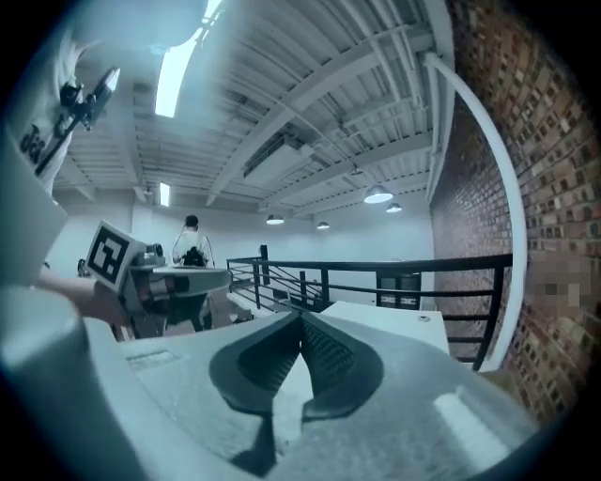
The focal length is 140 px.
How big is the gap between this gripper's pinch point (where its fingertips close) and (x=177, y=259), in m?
2.08

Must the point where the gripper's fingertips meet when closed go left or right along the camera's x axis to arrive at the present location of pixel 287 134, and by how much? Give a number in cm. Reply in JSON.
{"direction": "left", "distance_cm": 21.2}

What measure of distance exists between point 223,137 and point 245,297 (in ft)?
9.93

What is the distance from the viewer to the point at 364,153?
251.3cm

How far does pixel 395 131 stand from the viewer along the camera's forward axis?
1.85 metres

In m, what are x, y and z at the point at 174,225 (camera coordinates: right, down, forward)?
(-3.701, -0.487, 3.287)

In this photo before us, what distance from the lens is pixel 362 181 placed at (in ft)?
13.39

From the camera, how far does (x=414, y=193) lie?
4.51 metres

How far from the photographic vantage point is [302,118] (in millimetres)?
1316

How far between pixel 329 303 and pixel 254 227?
14.557ft

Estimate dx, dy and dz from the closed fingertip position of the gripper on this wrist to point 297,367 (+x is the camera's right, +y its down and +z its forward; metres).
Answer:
(-0.008, 0.343, 0.257)

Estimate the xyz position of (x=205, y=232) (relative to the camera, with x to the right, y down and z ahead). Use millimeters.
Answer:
(-3025, -320, 3940)

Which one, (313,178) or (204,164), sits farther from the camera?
(313,178)

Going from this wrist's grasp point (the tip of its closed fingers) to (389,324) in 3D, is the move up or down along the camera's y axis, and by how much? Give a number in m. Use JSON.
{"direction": "down", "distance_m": 0.318}

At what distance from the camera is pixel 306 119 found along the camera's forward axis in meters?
1.34

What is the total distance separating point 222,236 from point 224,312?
2.68 meters

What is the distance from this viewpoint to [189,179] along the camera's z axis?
9.214 ft

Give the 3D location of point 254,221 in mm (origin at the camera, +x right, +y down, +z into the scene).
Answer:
(-1760, -805, 5141)

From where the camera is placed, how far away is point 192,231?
158.0 centimetres

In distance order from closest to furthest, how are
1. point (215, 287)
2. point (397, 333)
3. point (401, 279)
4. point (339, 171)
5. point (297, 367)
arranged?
point (215, 287)
point (297, 367)
point (397, 333)
point (339, 171)
point (401, 279)

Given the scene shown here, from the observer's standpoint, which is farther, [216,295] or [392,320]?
[216,295]

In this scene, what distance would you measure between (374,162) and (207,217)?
4.77 m

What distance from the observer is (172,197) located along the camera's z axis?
10.329 ft

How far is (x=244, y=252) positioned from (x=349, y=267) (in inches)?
172.53

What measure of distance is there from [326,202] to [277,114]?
431.4 cm

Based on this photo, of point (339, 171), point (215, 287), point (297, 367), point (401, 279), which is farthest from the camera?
point (401, 279)
